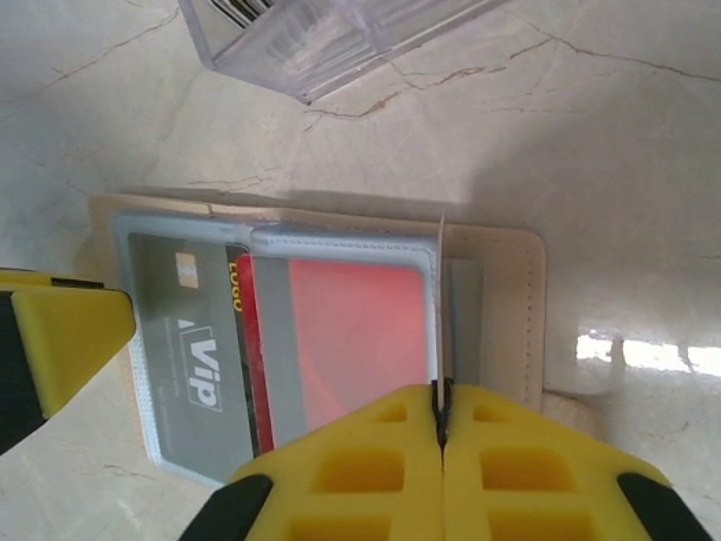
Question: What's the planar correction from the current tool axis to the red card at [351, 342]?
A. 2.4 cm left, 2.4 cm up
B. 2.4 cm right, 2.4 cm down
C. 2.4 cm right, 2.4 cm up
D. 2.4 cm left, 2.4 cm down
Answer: D. 2.4 cm left, 2.4 cm down

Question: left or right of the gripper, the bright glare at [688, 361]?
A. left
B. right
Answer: B. right

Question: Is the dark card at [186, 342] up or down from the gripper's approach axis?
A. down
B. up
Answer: A. down

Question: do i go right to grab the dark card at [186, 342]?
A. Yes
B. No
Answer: B. No

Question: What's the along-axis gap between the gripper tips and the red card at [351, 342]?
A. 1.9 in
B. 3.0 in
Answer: A. 1.9 in

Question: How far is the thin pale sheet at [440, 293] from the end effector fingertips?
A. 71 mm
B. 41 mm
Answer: B. 41 mm

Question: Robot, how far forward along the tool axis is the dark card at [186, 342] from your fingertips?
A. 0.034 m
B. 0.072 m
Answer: B. 0.072 m

